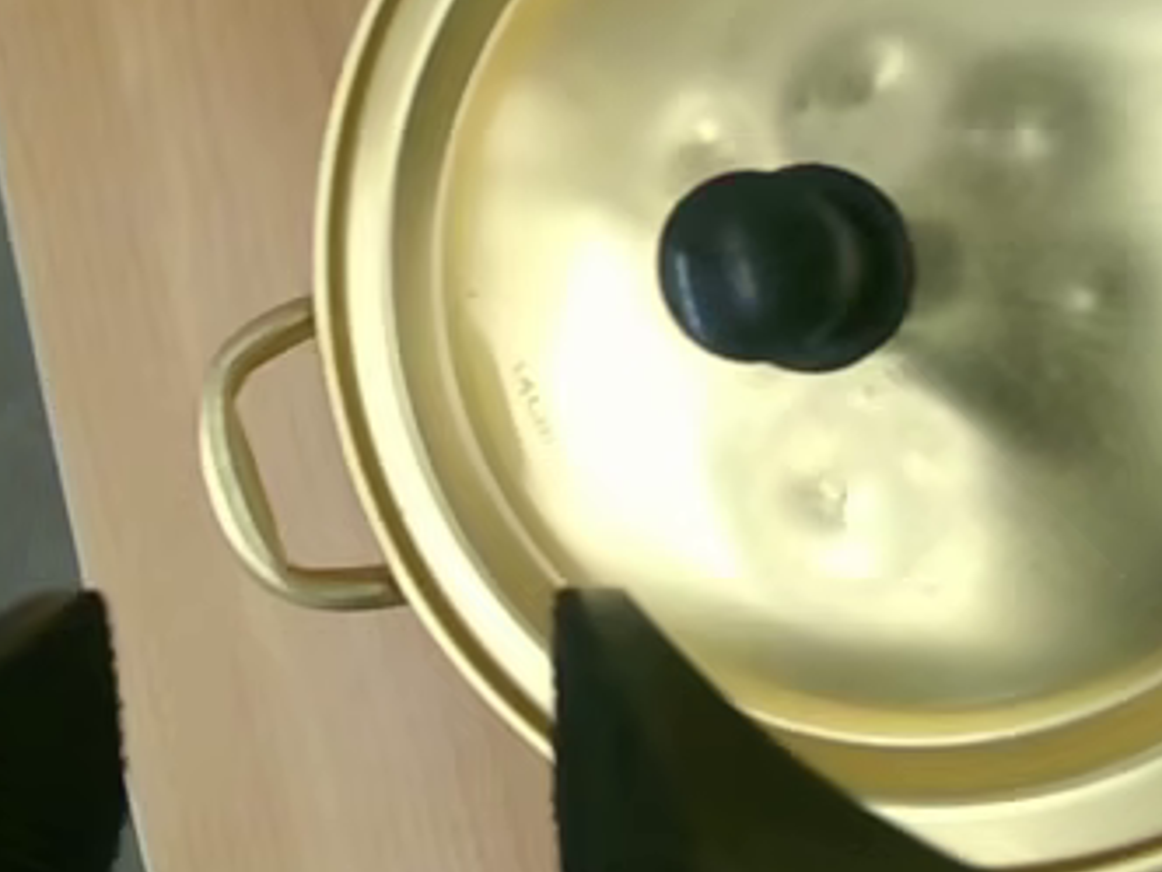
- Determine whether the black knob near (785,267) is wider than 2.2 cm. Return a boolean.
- True
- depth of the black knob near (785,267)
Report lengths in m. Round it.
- 0.16 m
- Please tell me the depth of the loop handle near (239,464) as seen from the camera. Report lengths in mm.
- 228 mm
